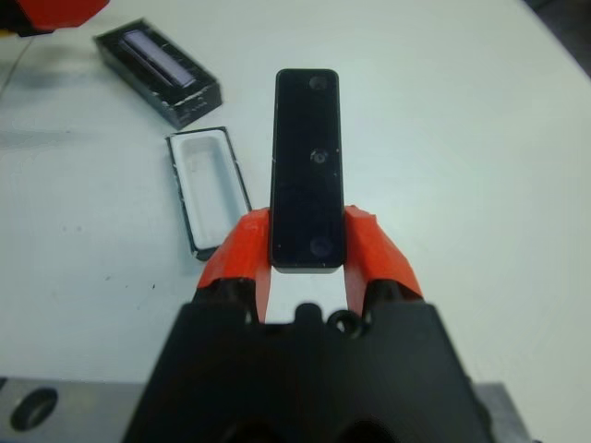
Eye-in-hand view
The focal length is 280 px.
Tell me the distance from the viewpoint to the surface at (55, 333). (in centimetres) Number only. 17.7
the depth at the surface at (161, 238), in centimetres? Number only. 21.2
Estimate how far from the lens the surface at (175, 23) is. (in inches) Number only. 11.8
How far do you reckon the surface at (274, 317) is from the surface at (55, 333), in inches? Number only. 5.7
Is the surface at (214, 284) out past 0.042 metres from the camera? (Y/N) Y
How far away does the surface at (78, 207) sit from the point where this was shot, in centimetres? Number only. 20.9
